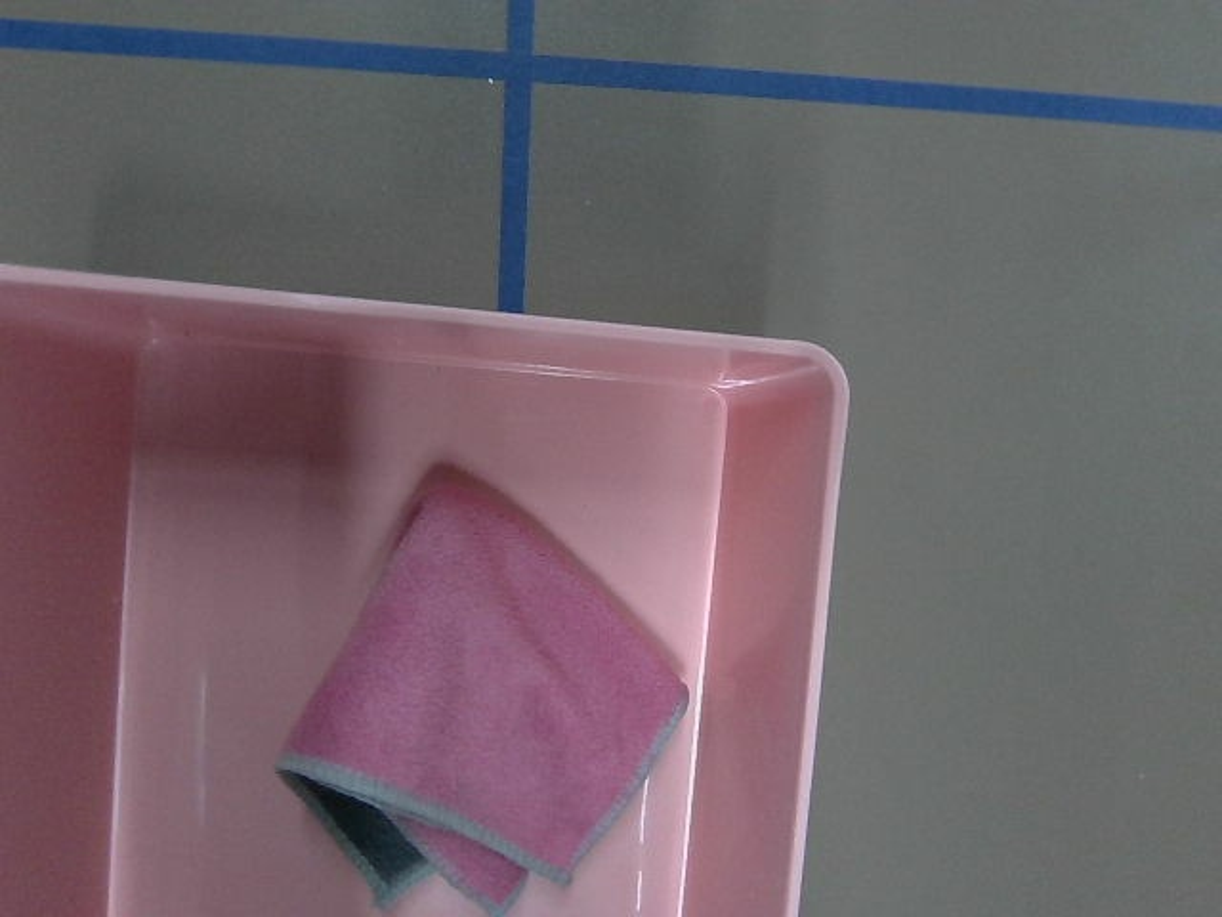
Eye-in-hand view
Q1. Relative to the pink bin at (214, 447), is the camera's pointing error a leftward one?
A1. no

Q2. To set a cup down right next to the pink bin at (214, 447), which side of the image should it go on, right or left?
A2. left

